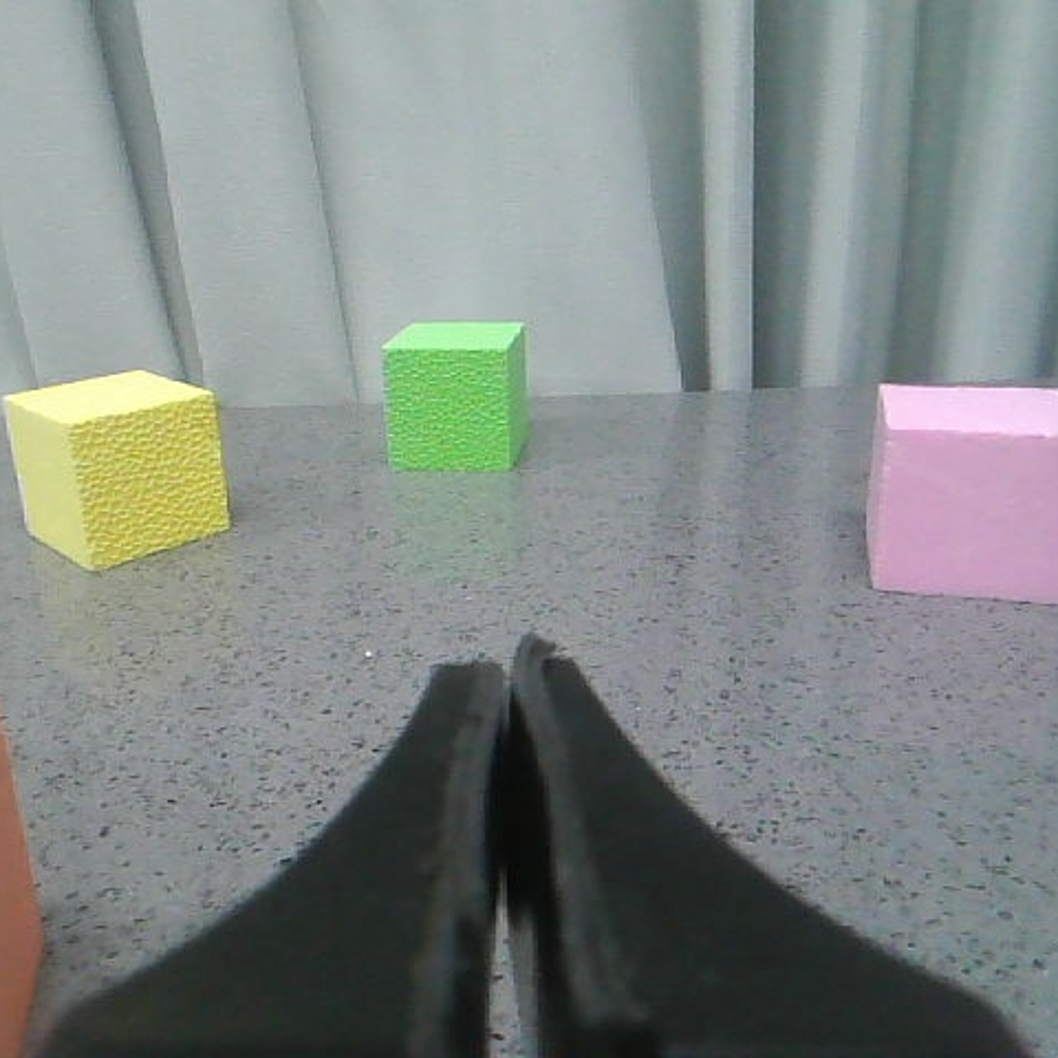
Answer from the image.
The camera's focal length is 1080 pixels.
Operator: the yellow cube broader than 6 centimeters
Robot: yep
